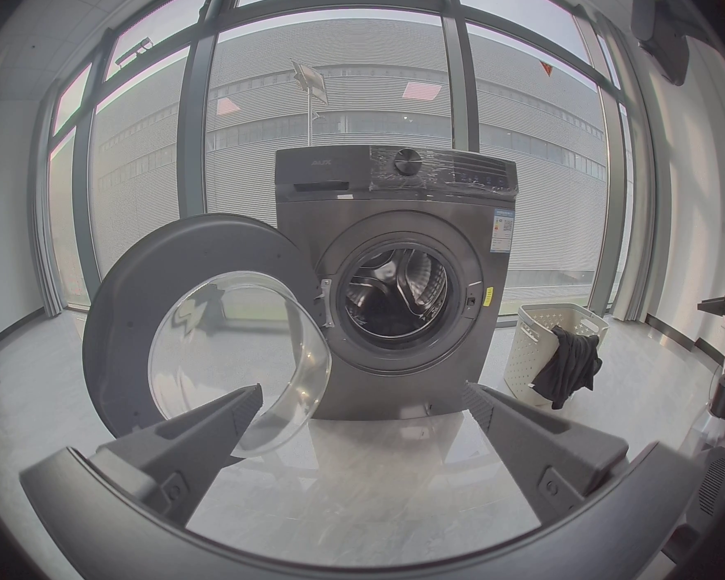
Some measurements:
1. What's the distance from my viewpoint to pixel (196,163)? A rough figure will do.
87 cm
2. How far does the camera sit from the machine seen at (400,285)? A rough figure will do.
81 cm
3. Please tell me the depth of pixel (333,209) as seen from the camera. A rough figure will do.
45 cm
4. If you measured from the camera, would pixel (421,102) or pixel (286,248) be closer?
Pixel (286,248)
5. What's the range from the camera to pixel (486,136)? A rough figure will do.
89 cm
